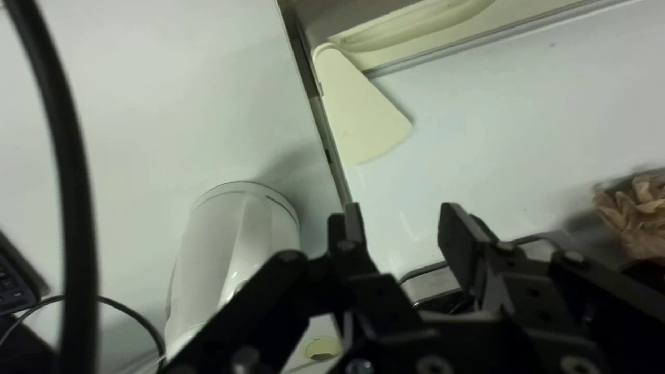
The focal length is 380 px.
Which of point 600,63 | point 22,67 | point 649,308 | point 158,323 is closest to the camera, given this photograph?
point 649,308

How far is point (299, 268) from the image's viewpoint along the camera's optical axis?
0.377 feet

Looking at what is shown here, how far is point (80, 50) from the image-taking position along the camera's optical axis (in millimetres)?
422

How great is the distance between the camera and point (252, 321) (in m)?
0.091

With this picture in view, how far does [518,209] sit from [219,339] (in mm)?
438

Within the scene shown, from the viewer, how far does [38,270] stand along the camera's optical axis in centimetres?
54.9

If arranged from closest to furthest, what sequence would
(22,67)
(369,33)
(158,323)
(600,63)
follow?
(369,33) < (600,63) < (22,67) < (158,323)

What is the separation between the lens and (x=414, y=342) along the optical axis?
77 mm

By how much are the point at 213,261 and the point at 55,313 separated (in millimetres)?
390

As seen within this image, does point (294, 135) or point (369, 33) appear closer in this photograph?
point (369, 33)

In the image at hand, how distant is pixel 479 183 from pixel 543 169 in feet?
0.245

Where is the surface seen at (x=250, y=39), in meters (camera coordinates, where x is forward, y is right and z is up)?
(0.436, -0.095, 0.171)

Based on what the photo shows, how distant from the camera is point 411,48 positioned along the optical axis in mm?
337

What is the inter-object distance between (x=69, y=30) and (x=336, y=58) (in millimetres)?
314

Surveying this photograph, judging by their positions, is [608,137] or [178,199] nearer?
[608,137]

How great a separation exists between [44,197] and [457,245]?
548 millimetres

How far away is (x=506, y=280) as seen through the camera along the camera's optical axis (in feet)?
0.337

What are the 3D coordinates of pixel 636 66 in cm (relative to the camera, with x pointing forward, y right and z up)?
(37.8, 29.9, 12.1)

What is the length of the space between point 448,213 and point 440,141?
235 mm

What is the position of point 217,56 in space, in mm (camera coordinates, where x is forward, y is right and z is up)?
(441, -135, 153)

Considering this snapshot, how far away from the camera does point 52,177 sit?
488 mm

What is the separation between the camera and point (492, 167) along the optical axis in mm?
416

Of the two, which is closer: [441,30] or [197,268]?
[441,30]
